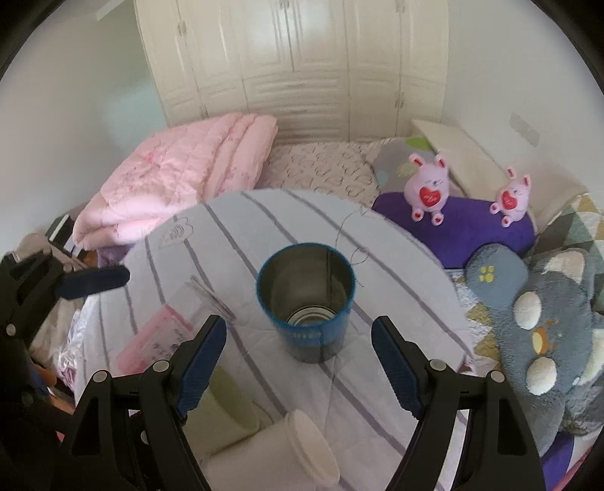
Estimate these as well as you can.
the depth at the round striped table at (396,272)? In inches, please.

It's about 10.4 inches away.

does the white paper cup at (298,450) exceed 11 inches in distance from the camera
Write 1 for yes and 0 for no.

0

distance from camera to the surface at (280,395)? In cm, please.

Approximately 19.7 centimeters.

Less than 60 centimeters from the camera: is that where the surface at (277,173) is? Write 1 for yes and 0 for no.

0

